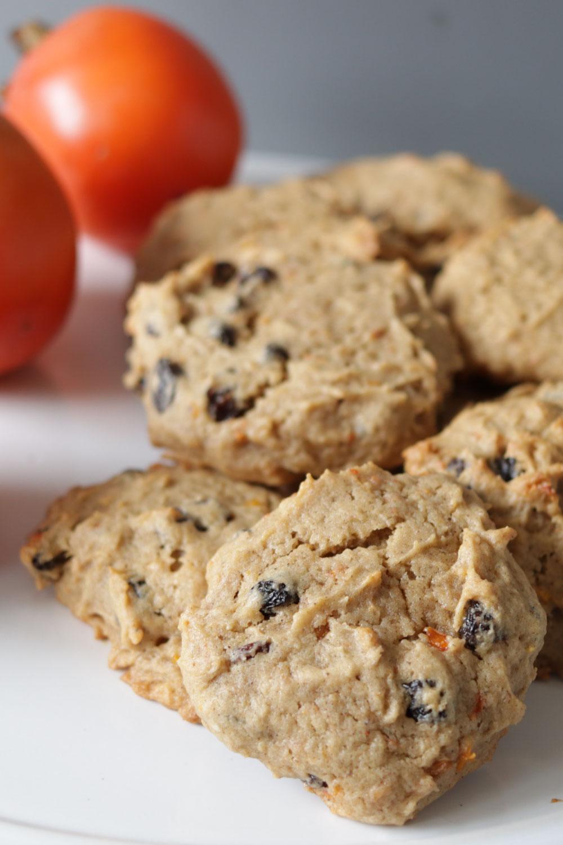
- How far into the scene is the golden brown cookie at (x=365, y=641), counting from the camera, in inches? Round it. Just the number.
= 9
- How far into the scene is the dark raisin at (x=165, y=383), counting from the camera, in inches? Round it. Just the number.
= 11
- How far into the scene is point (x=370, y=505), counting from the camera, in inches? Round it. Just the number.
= 10
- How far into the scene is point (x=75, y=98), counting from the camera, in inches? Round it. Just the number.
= 14
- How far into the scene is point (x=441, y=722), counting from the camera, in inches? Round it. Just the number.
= 9
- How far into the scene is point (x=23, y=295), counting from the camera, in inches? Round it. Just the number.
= 13
